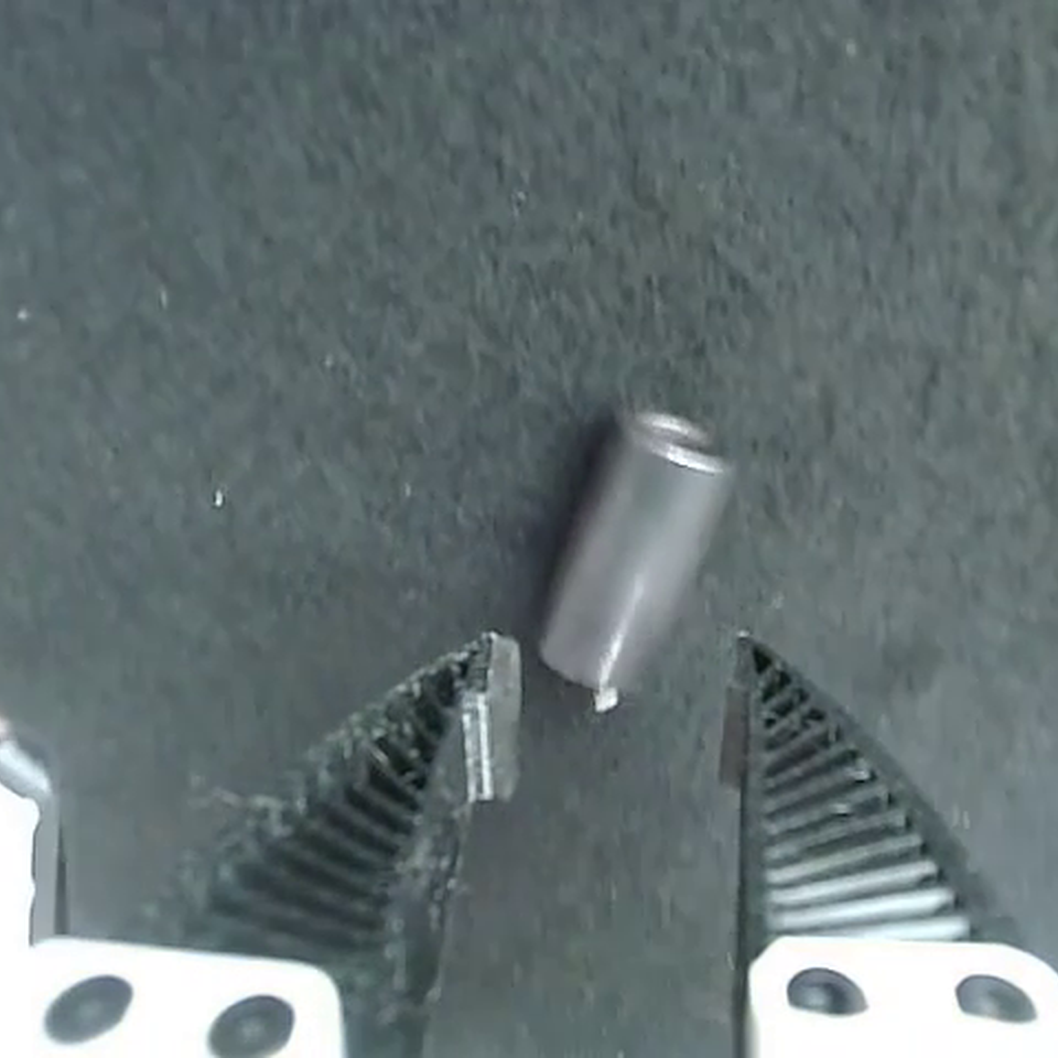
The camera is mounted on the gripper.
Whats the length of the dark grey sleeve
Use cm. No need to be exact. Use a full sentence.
The physical length of the dark grey sleeve comes to roughly 4 cm.

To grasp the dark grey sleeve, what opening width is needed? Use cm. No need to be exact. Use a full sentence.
Side to side, the width of the dark grey sleeve is about 2 cm.

